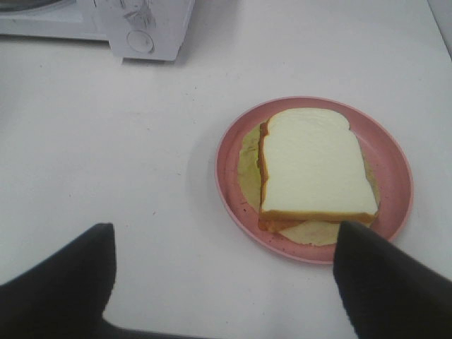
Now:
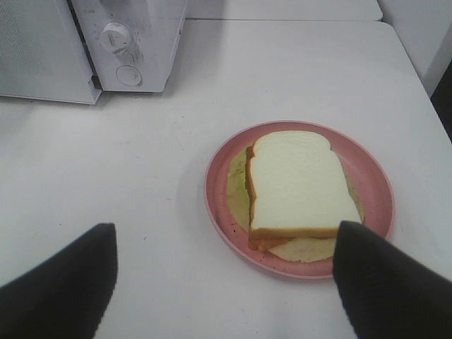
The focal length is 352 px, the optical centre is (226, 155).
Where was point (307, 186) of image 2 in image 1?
[322, 168]
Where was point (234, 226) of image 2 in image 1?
[244, 205]
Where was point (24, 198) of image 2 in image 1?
[32, 167]
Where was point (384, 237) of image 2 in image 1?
[400, 225]
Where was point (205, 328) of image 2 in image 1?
[210, 306]
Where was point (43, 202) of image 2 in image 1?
[51, 171]
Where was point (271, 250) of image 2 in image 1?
[281, 232]
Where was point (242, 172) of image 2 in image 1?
[255, 150]
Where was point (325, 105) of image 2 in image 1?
[346, 80]
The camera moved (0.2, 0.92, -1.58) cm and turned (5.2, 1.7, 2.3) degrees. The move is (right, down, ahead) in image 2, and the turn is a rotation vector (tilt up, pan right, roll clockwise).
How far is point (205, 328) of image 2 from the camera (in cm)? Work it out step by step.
Match in image 1: (210, 306)
Lens distortion: small
Corrected for the turn = (210, 306) rotated by (-5.2, -1.7, -2.3) degrees = (206, 347)
Shift in y = 347 − 328 = 19 px
Pixels from centre = 347 − 155 = 192 px
Depth = (focal length × move down − pixels from centre × move ahead) ÷ shift = (352 × 0.92 − 192 × (-1.58)) ÷ 19 = (323.84 − (-303.36)) ÷ 19 = 627.2 ÷ 19 = 33.0 cm
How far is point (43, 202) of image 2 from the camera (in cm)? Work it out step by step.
Match in image 1: (51, 171)
Lens distortion: small
Corrected for the turn = (51, 171) rotated by (-5.2, -1.7, -2.3) degrees = (38, 211)
Shift in y = 211 − 202 = 9 px, too small to triangulate
Estimated depth ≈ 42.4 cm
